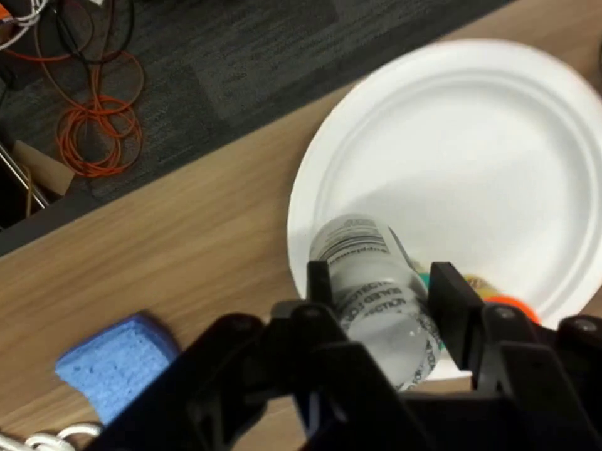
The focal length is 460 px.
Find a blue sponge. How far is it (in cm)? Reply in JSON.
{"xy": [110, 367], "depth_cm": 30.7}
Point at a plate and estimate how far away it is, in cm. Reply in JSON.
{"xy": [467, 148], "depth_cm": 29.4}
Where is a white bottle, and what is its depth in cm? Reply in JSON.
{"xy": [378, 285], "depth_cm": 15.8}
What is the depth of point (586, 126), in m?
0.277
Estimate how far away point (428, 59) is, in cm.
26.1
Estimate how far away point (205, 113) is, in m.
1.322
